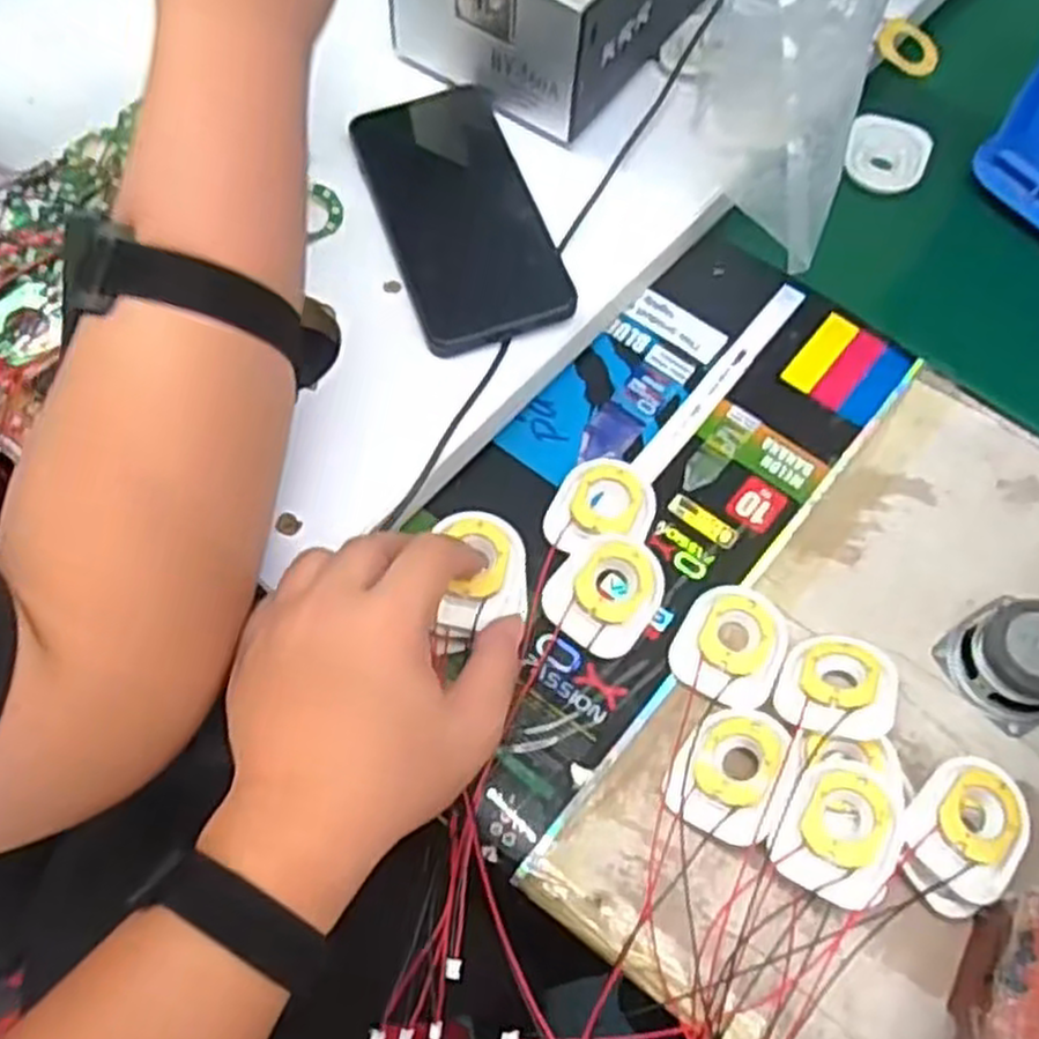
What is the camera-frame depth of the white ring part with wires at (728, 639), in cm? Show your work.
Edges: (758, 592), (706, 697)
Real size across the view: about 5.6 cm
Size in pixels = sqrt((758 - 706)^2 + (697 - 592)^2) = 117 px
Focal length: about 900 px
Depth = focal length * real size / size in pixels = 900 * 5.6 / 117 = 43.1 cm
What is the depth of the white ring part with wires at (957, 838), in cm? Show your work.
Edges: (965, 756), (965, 920)
Real size across the view: about 7.0 cm
Size in pixels = 920 - 756 = 164 px
Depth = focal length * real size / size in pixels = 900 * 7.0 / 164 = 38.4 cm
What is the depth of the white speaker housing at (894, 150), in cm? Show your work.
Edges: (847, 146), (927, 166)
Real size across the view: about 5.0 cm
Size in pixels = sqrt((927 - 847)^2 + (166 - 146)^2) = 82 px
Depth = focal length * real size / size in pixels = 900 * 5.0 / 82 = 54.9 cm
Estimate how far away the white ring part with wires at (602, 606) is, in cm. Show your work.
Edges: (647, 546), (573, 641)
Real size across the view: about 5.8 cm
Size in pixels = sqrt((647 - 573)^2 + (641 - 546)^2) = 120 px
Depth = focal length * real size / size in pixels = 900 * 5.8 / 120 = 43.5 cm
